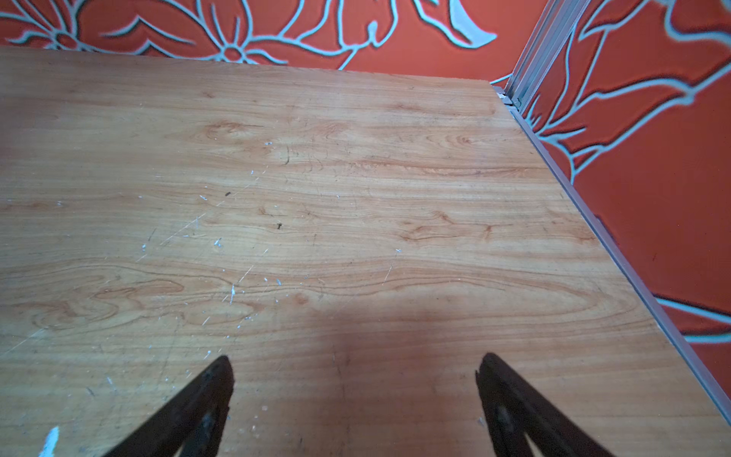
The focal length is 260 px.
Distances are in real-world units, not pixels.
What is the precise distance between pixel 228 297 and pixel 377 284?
0.340 ft

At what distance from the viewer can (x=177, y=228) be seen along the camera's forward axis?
0.666ft

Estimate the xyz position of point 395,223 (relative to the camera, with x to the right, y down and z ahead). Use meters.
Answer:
(0.034, 0.002, 0.224)

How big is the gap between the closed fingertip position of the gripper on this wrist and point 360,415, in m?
0.07

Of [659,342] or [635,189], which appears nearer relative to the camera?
[659,342]

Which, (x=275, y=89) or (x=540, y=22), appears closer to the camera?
(x=275, y=89)

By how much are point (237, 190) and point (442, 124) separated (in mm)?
251

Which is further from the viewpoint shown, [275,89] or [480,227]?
[275,89]

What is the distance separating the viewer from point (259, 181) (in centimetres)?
24.1

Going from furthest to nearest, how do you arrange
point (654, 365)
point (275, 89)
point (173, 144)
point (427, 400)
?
1. point (275, 89)
2. point (173, 144)
3. point (654, 365)
4. point (427, 400)

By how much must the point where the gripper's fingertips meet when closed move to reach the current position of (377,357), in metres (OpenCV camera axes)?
(0.014, 0.030, 0.066)

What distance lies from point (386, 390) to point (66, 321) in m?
0.20

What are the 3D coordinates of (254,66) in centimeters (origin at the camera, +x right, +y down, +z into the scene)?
(-14.8, -21.0, 37.2)

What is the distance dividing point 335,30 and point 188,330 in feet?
1.30

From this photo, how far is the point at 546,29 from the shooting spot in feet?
1.21

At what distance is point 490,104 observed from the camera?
1.192 feet

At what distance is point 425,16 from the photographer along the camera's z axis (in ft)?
1.19

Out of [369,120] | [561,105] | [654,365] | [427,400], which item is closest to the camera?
[427,400]

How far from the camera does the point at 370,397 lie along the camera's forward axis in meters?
0.15

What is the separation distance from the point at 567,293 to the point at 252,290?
0.24m

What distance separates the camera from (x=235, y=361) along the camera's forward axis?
0.15m

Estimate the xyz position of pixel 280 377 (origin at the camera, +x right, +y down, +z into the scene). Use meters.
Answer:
(-0.044, 0.086, 0.149)

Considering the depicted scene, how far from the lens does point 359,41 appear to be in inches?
15.07

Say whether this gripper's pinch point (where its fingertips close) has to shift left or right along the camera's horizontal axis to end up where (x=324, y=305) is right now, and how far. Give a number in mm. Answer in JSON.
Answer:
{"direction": "left", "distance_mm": 21}

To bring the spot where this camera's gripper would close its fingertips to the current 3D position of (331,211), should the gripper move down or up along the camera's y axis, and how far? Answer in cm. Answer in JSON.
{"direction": "up", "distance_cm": 5.8}

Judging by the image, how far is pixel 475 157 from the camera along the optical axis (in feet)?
0.95

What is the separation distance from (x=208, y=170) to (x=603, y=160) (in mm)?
446
